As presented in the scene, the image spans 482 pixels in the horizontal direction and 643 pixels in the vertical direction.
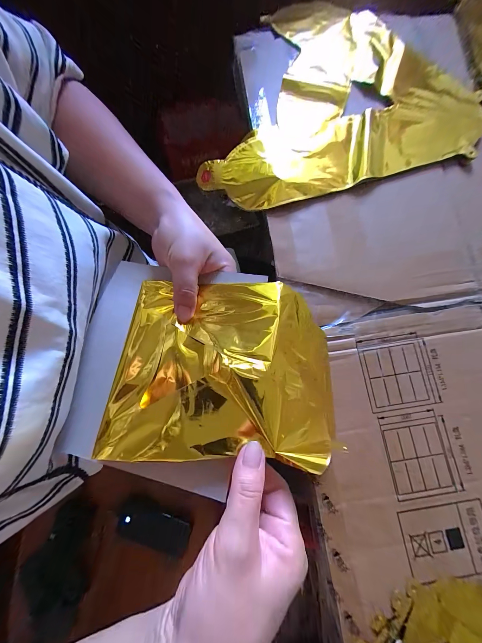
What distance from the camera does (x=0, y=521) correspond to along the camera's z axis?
17.8cm

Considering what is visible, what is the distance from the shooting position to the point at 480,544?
23.4 cm

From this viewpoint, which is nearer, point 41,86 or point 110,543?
point 41,86

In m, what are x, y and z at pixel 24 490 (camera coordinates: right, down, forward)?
(-0.179, 0.139, 0.189)

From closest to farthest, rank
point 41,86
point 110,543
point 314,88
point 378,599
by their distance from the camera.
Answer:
1. point 41,86
2. point 378,599
3. point 314,88
4. point 110,543

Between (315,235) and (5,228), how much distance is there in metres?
0.287

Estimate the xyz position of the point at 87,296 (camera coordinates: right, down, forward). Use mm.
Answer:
(-128, -21, 191)

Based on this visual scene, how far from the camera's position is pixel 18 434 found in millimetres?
148

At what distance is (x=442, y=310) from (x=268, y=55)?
1.545ft

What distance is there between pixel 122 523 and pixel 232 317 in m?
0.610

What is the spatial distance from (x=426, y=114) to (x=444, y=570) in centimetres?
57.1

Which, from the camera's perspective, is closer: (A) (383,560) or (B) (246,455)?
(B) (246,455)

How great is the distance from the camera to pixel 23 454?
15.8cm

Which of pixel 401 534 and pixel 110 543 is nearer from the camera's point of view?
pixel 401 534

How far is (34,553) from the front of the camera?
0.458 m

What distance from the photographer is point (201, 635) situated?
111 millimetres

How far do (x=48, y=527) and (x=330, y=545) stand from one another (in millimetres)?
607

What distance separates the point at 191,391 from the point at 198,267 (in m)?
0.106

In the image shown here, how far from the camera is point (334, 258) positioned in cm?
29.0

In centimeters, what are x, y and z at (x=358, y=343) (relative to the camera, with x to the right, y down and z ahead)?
(14.0, 2.7, 27.2)

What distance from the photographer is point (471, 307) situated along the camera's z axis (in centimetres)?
28.3

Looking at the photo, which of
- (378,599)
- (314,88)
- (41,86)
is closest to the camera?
(41,86)

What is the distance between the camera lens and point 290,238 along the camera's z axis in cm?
28.8
